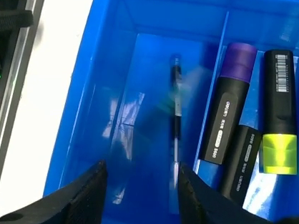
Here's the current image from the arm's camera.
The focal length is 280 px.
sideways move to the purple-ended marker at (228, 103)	68 mm to the right
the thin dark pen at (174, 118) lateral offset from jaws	25 mm to the right
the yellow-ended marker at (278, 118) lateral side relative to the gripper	Right
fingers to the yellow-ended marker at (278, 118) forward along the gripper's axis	73 mm
